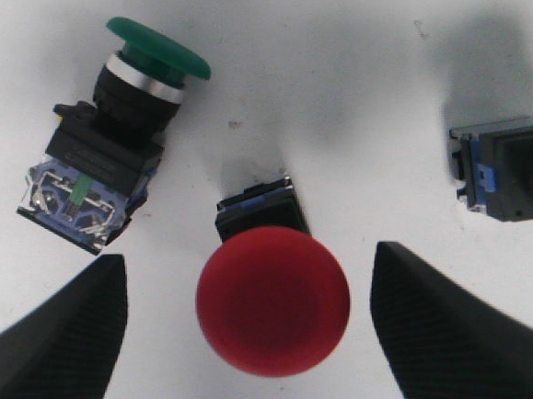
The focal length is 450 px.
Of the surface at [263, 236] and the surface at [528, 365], the surface at [263, 236] is lower.
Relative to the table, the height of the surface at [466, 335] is 0.118 meters.
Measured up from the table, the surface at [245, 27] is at 0.000 meters.
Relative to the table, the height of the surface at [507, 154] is 0.040 meters.
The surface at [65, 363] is 0.113 meters above the table.
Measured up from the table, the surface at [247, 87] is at 0.000 meters.
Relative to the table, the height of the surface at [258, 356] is 0.077 meters.
